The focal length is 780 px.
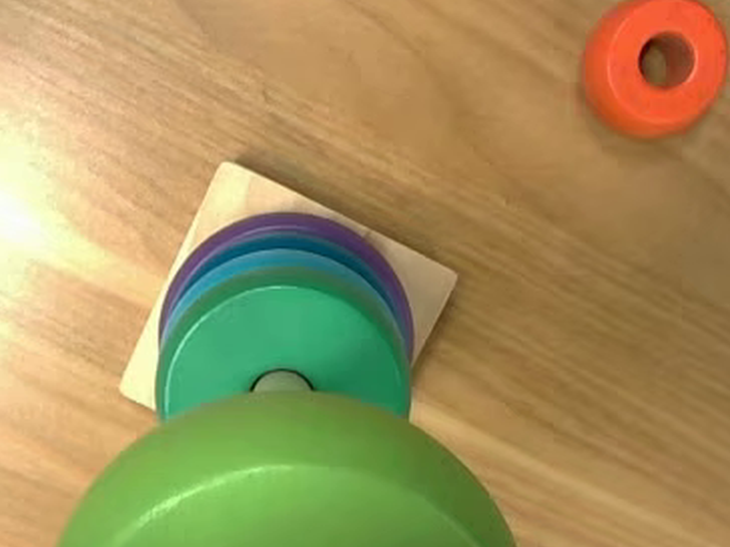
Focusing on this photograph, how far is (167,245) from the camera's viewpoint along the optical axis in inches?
10.30

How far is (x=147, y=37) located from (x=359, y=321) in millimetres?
140

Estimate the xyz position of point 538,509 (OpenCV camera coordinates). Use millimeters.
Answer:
(63, 87, 287)

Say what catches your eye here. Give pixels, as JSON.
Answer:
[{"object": "peg", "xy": [281, 381]}]

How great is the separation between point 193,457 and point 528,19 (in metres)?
0.23

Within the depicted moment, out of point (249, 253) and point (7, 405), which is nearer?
point (249, 253)

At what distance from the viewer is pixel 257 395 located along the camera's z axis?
0.09 meters

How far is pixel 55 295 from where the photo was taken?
0.850 ft

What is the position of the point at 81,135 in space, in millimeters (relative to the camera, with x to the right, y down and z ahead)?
(-94, -46, 255)

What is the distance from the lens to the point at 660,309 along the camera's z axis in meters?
0.28

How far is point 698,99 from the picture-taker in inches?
10.09

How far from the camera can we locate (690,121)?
25.7 centimetres

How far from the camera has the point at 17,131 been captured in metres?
0.25

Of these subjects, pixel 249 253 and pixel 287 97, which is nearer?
pixel 249 253

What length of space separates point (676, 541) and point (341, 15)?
0.23m

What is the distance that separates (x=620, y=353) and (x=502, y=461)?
2.23 inches

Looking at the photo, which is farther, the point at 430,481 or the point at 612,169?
the point at 612,169

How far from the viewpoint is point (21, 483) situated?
26.4cm
